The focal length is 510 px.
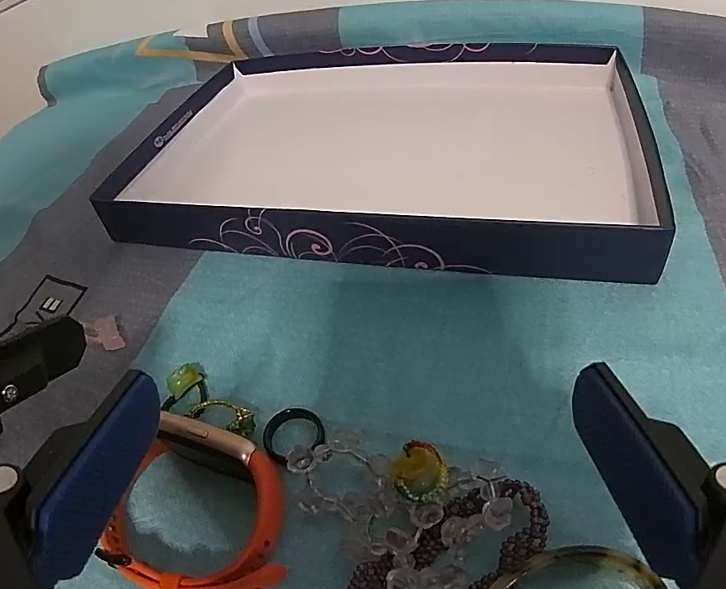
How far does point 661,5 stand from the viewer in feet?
0.99

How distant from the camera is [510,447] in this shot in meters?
0.16

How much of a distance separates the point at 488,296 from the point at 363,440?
79 mm

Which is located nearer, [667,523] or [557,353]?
[667,523]

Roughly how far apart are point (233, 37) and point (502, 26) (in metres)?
0.25

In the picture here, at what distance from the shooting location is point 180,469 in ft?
0.57

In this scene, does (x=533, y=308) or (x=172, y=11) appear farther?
(x=172, y=11)

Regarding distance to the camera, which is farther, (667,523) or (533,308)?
(533,308)

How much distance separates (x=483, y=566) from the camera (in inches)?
5.25

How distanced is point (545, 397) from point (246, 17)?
1.425 ft

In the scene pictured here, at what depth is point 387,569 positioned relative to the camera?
0.14 m

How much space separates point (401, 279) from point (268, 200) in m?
0.10

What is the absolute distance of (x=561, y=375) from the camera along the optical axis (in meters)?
0.17

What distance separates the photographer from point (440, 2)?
36.2 cm

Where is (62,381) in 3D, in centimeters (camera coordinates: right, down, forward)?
(-14.3, 4.6, 21.1)

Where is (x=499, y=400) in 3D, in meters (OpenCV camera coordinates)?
(0.048, 0.038, 0.172)

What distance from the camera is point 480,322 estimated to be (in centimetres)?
19.8
